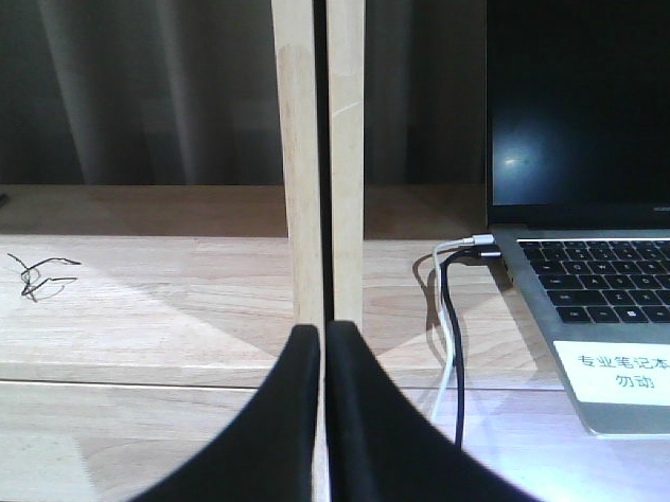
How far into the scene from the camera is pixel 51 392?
1.181 ft

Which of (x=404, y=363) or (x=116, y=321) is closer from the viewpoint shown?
(x=404, y=363)

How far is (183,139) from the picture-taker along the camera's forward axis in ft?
2.170

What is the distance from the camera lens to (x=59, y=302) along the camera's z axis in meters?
0.404

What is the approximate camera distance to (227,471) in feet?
0.214

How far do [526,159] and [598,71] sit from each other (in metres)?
0.089

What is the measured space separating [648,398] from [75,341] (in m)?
0.361

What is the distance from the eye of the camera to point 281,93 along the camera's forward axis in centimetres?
24.7

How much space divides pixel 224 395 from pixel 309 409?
29.1 centimetres

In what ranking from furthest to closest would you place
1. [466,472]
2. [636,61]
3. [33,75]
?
[33,75] > [636,61] > [466,472]

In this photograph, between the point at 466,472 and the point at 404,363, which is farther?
the point at 404,363

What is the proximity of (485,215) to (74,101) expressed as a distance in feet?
1.642

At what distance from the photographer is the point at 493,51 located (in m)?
0.462

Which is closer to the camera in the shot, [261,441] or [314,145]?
[261,441]

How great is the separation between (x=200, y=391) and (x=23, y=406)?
0.421ft

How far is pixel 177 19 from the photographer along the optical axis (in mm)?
591

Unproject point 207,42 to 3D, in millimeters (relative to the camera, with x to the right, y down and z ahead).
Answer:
(-151, -246, 607)

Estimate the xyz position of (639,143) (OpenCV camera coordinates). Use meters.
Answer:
(0.262, -0.093, 0.457)

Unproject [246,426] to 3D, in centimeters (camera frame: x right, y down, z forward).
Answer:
(-1.3, 2.5, 7.7)

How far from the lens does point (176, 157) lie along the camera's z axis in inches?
26.61

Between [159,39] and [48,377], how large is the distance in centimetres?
41.6

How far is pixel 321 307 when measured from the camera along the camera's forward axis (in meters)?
0.318

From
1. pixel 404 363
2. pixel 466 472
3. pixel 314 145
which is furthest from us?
pixel 404 363
